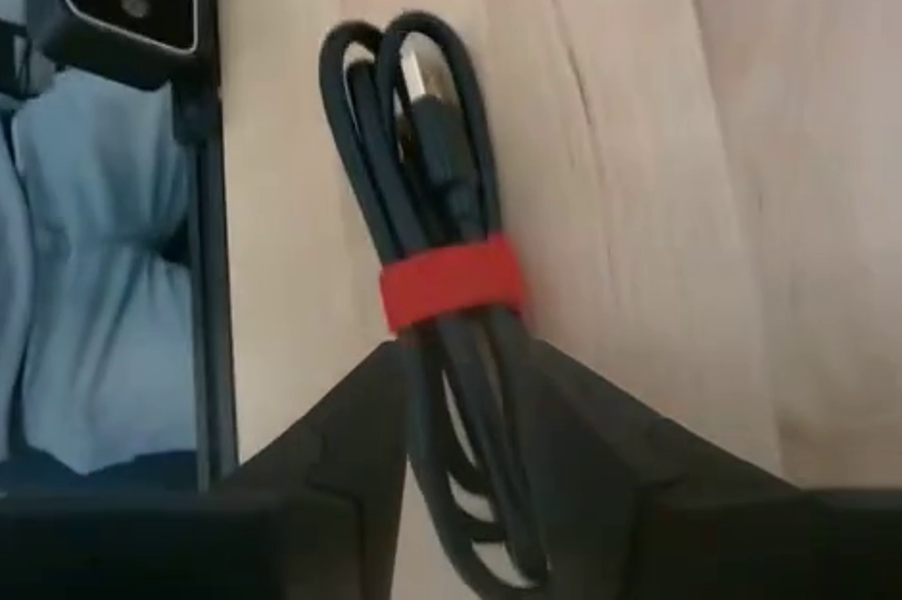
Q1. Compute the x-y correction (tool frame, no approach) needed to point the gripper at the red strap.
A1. Left 3 mm, up 8 mm.

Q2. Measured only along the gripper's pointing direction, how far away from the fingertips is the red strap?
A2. 20 mm.

